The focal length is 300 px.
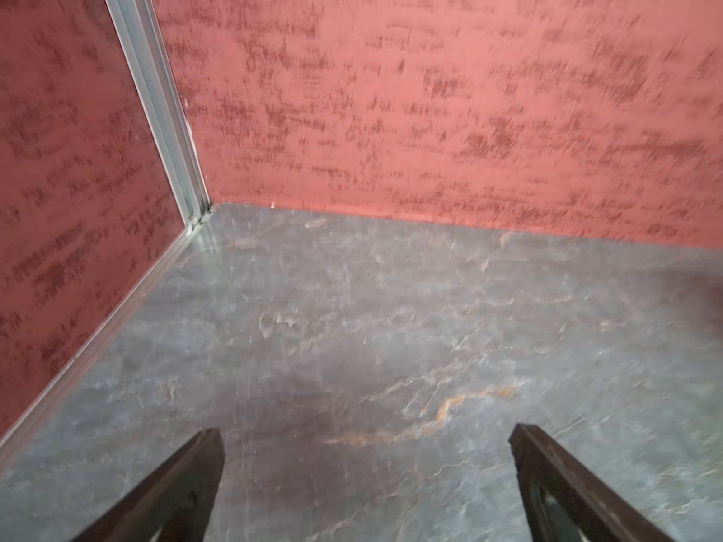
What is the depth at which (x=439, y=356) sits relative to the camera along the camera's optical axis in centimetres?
29.3

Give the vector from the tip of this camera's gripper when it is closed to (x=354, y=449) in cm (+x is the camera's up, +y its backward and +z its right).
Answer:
(-7.6, -13.5, -0.8)

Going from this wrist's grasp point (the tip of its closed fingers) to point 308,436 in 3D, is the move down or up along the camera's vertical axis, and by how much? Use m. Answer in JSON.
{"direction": "down", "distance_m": 0.069}

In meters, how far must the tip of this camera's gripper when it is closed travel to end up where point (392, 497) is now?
0.150

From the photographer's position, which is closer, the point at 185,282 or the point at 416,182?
the point at 185,282

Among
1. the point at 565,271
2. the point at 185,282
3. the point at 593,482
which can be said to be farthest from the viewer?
the point at 565,271

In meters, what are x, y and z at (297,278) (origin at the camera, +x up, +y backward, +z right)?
(-0.008, -0.360, -0.075)

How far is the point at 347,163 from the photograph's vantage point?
44.2 centimetres

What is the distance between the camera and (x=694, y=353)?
310mm

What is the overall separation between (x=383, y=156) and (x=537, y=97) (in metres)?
0.200

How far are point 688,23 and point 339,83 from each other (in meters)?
0.380

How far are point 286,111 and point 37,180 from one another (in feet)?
0.848

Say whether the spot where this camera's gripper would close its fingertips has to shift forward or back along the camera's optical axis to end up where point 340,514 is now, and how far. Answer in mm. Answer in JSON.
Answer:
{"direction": "forward", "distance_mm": 106}

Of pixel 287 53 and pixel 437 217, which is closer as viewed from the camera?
pixel 287 53

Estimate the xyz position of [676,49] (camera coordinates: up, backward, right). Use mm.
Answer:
(229, -327, 349)

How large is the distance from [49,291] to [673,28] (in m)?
0.679

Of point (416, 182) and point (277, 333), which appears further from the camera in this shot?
point (416, 182)

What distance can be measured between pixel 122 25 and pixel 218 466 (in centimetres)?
44.0

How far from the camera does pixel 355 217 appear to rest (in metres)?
0.459

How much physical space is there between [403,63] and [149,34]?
0.963 ft

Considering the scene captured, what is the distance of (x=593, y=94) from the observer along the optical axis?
360 mm

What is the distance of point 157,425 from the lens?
236 mm

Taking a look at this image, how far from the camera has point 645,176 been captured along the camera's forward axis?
0.416 meters

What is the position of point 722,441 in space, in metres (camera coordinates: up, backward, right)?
(-0.133, -0.247, 0.301)

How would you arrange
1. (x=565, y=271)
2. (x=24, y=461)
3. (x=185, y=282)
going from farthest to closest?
(x=565, y=271)
(x=185, y=282)
(x=24, y=461)

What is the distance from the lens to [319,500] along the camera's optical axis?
207 mm

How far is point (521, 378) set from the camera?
279mm
